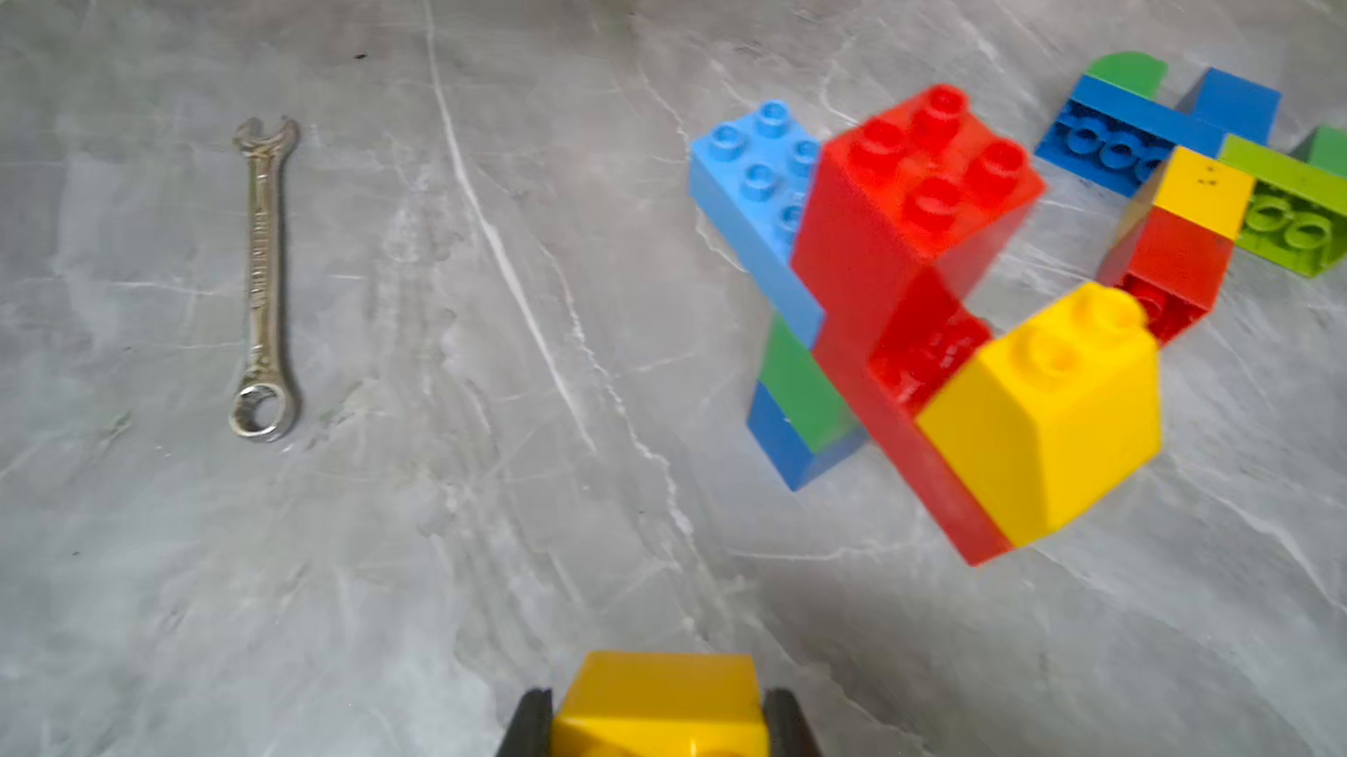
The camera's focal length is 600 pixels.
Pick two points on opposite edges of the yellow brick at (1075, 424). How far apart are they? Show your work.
Actual size ≈ 3.6 cm
Opposite edges: (1005, 335), (1120, 481)
Size in pixels = √((1120 - 1005)² + (481 - 335)²) = 186 px
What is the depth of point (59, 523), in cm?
22.7
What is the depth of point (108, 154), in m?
0.310
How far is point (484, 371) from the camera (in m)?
0.252
